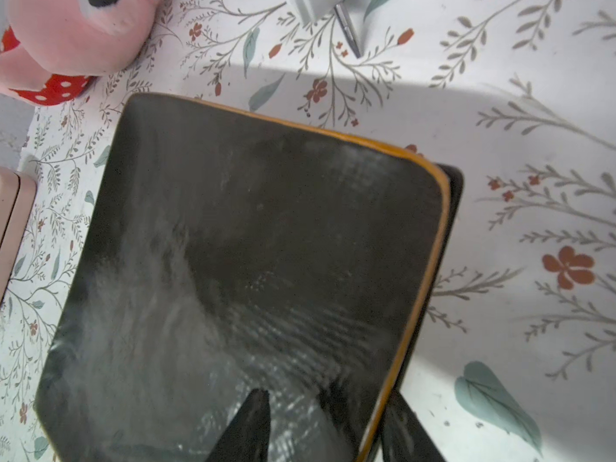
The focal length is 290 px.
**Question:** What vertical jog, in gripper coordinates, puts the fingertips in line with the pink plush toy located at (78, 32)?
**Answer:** 12.0 cm up

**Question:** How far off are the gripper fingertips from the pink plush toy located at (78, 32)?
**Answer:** 29.8 cm

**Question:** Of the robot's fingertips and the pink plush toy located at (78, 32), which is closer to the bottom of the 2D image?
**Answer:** the robot's fingertips

